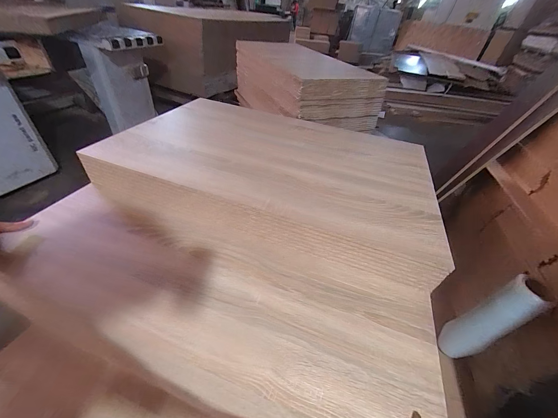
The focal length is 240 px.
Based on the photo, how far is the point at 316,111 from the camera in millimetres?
1364

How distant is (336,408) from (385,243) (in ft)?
0.948

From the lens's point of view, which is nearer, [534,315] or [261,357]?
[261,357]

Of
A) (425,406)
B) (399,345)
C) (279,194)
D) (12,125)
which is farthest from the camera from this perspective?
(12,125)

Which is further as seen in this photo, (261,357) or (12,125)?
(12,125)

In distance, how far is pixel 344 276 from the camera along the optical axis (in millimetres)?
524

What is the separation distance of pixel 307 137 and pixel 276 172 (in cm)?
26.2

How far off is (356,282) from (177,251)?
1.338 ft

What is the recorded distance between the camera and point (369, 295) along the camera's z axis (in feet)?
1.618

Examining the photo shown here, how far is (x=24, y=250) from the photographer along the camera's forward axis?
515 mm

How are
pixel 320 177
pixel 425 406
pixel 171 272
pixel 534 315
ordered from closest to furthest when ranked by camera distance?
pixel 425 406 < pixel 171 272 < pixel 320 177 < pixel 534 315

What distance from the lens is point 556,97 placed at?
1004 millimetres

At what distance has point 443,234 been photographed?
509 mm

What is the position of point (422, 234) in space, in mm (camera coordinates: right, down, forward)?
(307, 54, 505)

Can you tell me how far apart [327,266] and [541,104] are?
1309mm

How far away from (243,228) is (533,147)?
51.21 inches

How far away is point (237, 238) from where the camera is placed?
58.0 cm

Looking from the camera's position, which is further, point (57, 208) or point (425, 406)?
point (57, 208)

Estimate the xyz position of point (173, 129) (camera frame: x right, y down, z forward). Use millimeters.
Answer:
(-359, -273, 805)

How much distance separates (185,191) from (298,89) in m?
1.001

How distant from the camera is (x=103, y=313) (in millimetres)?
428

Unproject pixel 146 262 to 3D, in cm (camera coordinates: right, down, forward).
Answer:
(-28.8, 11.6, 51.2)

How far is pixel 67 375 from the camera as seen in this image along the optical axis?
2.837 ft
